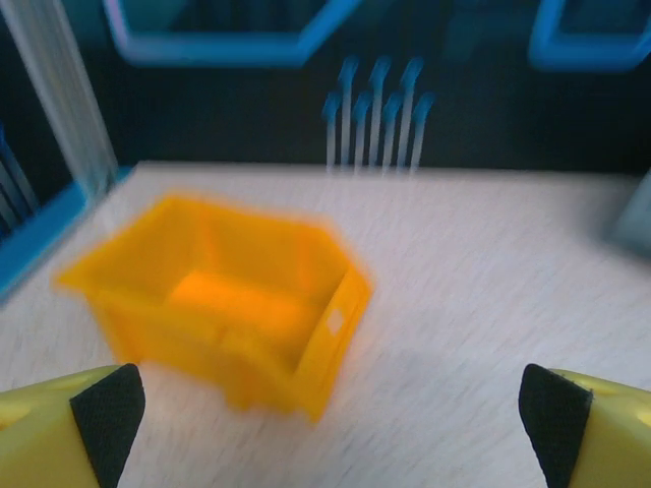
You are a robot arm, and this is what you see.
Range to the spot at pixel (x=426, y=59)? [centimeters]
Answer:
44.7 cm
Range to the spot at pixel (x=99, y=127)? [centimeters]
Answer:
51.4 cm
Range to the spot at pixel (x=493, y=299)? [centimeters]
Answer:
33.1 cm
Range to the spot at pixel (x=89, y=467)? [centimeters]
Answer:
7.5 cm
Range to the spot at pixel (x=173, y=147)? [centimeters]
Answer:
53.1 cm
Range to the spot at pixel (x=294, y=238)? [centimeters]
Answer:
30.4 cm
